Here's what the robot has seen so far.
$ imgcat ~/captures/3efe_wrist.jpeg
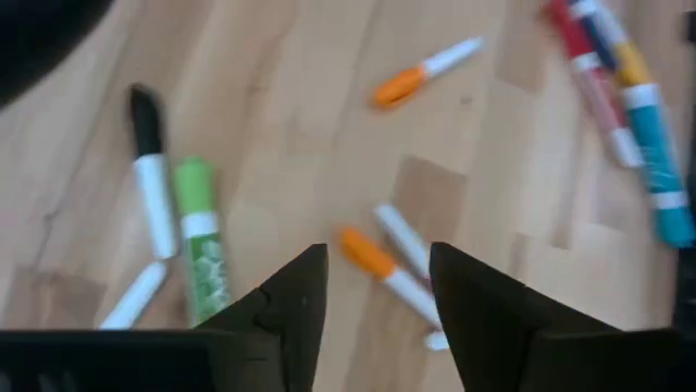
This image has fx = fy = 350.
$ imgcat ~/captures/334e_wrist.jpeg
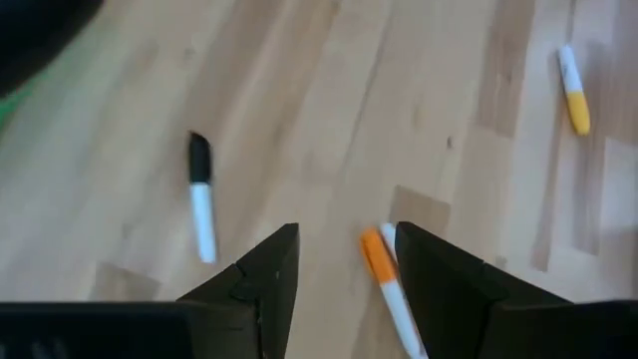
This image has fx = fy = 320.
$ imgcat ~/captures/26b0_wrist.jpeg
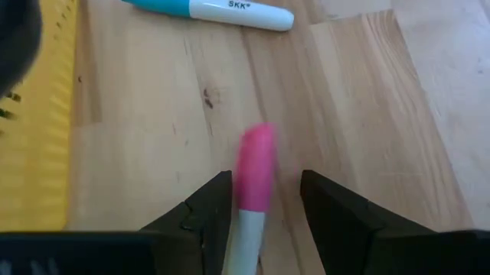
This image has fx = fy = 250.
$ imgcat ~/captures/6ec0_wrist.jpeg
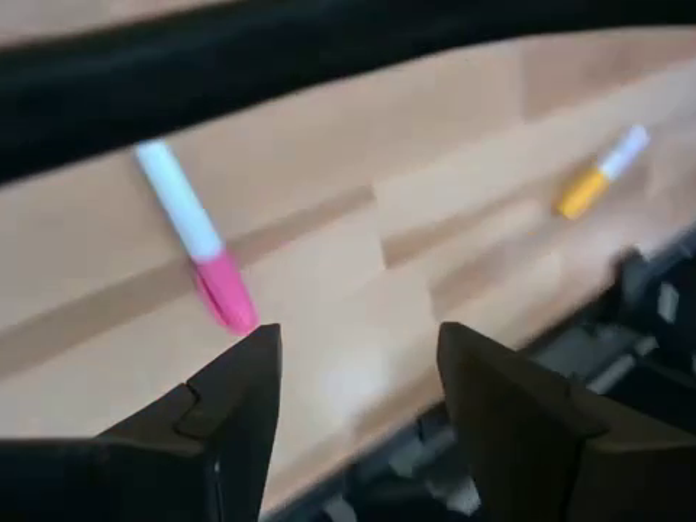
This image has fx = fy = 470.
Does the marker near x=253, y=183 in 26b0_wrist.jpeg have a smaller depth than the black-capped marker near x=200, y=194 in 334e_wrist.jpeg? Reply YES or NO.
YES
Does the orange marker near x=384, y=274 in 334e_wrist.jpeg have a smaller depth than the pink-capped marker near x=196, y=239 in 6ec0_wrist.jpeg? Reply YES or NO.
NO
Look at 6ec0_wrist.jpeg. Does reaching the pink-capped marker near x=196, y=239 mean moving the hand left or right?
left
